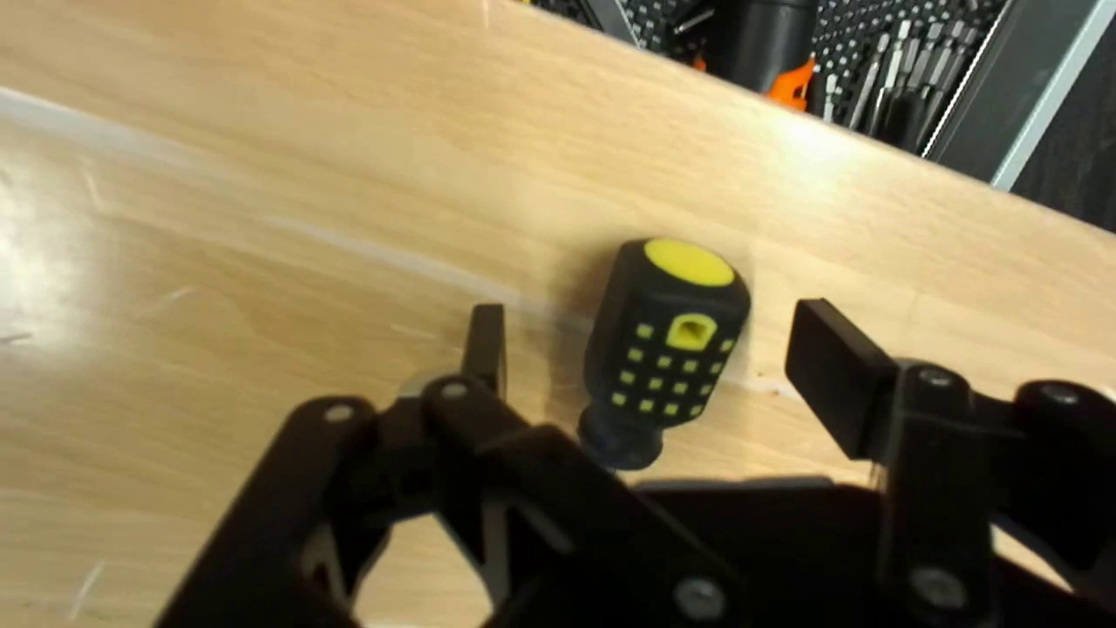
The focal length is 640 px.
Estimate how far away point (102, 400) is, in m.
0.175
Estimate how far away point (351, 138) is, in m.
0.154
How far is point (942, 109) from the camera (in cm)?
28.6
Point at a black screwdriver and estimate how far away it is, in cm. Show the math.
Location: (663, 376)
Endpoints: (590, 336), (719, 378)
Span in the image = sqrt((719 - 590)^2 + (378 - 336)^2) = 136 px
Real span ≈ 3.4 cm
Depth = focal length * real span / span in the image = 640 * 3.4 / 136 = 16.0 cm
